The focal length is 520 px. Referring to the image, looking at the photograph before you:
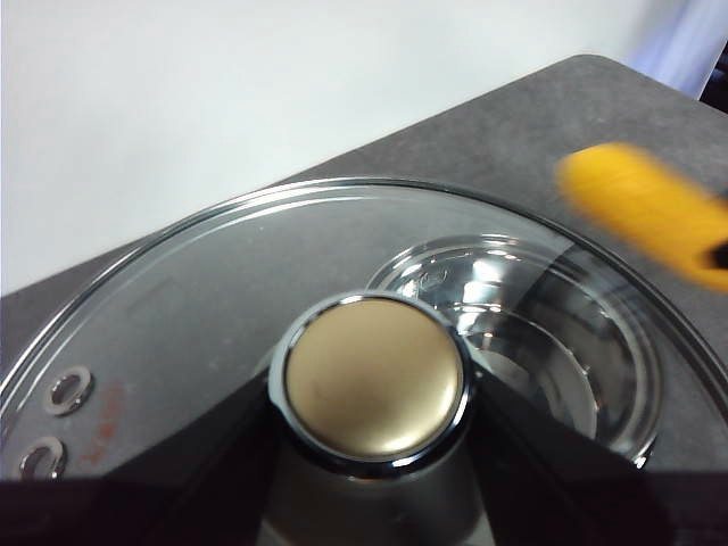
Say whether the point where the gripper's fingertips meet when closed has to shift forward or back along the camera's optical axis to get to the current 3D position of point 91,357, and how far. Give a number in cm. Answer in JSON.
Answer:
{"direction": "forward", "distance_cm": 6.0}

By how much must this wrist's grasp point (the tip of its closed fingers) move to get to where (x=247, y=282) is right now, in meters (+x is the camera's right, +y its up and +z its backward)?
(-0.058, 0.023, -0.105)

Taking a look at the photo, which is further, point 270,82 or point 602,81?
point 602,81

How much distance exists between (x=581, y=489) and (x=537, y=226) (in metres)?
0.17

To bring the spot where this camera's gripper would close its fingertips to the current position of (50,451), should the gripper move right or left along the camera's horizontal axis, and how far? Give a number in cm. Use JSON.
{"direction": "left", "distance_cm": 10.3}

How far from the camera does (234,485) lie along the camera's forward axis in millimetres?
93

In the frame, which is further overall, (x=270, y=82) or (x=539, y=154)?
(x=539, y=154)

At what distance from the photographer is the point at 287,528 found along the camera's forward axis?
0.11 meters

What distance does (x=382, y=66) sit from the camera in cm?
73.4

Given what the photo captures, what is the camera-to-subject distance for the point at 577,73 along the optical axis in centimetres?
95.0

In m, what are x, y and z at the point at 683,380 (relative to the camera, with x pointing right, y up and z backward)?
(0.105, -0.036, -0.175)

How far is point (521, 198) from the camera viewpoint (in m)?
0.72

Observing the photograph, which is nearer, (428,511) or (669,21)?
(428,511)

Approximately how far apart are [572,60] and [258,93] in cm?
64.9

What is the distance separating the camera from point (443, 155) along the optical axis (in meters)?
0.79

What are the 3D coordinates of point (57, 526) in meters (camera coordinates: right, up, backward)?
(-0.032, -0.026, -0.052)

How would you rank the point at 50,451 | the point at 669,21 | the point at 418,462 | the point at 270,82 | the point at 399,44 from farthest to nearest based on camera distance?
the point at 669,21, the point at 399,44, the point at 270,82, the point at 50,451, the point at 418,462

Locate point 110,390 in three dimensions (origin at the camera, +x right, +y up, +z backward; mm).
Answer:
(-98, -44, -196)

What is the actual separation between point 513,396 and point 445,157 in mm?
712

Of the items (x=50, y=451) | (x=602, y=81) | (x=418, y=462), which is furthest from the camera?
(x=602, y=81)

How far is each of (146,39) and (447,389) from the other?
1.807ft

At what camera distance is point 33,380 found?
0.585 feet

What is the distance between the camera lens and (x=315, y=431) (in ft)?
0.30

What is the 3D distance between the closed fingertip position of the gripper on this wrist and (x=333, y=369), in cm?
3.4

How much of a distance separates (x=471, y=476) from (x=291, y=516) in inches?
1.55

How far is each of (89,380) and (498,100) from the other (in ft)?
2.78

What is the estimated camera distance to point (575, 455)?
0.278 ft
